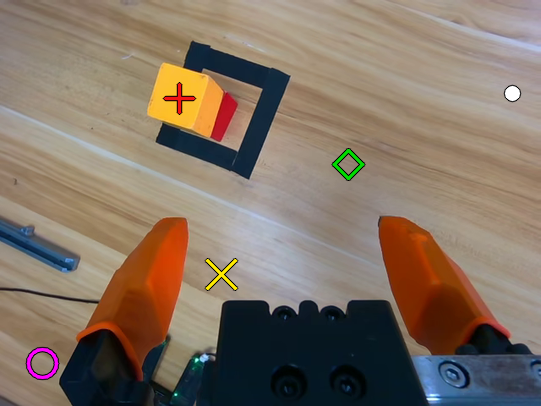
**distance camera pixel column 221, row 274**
32.4 cm

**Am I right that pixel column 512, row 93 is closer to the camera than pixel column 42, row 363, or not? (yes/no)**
yes

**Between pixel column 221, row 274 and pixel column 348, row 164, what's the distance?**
16.0 cm

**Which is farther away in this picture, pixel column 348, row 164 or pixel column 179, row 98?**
pixel column 348, row 164

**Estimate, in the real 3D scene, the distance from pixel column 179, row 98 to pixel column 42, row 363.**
33.2 cm

